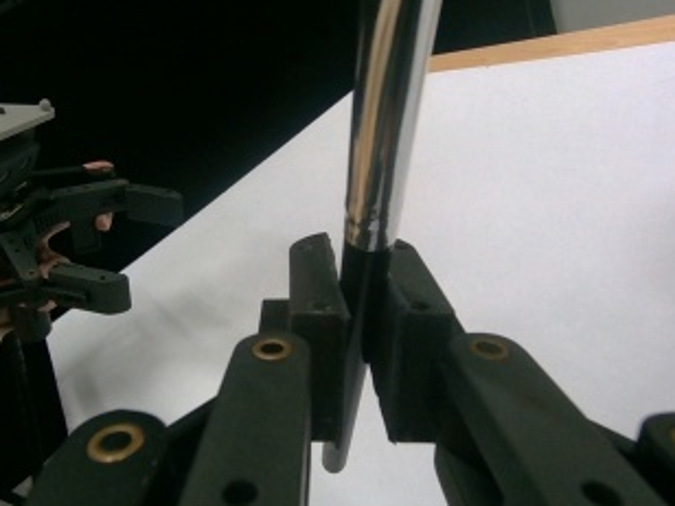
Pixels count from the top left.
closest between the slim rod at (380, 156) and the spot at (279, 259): The slim rod at (380, 156)
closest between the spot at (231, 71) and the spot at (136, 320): The spot at (136, 320)
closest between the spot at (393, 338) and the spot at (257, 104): The spot at (393, 338)
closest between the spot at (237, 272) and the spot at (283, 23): The spot at (237, 272)
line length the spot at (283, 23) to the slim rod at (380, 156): 125 cm
